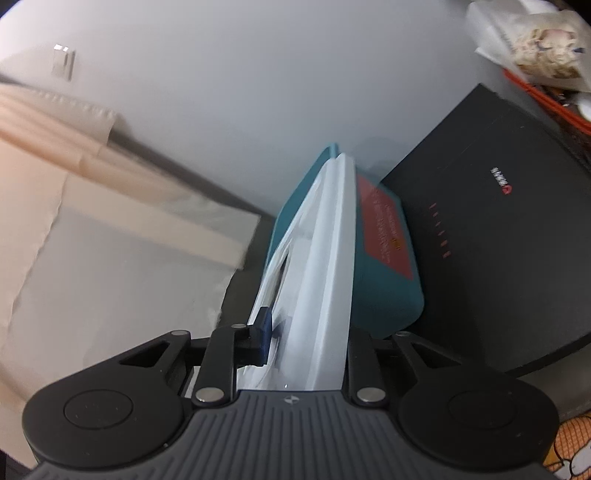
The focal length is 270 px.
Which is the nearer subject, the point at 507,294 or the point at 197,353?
the point at 197,353

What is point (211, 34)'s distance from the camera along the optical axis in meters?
0.342

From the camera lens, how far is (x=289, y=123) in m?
0.468

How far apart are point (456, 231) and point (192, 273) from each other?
1.262ft

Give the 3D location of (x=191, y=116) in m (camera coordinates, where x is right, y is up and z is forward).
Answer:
(-0.202, 0.268, 0.477)

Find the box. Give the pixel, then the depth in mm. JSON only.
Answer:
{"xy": [384, 259], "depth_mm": 291}

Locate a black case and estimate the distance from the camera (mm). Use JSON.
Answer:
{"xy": [498, 240], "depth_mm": 232}

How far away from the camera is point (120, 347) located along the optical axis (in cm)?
30.2

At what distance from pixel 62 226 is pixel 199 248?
26.1 centimetres

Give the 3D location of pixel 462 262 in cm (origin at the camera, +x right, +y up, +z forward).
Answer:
(19.4, -1.4, 27.1)

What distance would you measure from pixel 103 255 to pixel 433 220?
50.1 centimetres

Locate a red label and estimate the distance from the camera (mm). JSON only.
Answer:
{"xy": [384, 229], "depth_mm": 328}

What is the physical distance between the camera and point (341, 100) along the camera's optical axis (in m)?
0.417

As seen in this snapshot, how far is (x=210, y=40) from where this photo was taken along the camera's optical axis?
351mm

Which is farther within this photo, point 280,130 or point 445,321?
point 280,130

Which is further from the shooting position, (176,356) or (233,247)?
(233,247)

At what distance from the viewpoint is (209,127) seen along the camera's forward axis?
496mm

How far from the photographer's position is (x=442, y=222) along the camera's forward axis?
0.327 meters

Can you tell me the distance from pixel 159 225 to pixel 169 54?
1.052 ft

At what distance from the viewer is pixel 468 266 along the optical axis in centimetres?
26.0

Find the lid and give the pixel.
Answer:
(325, 259)
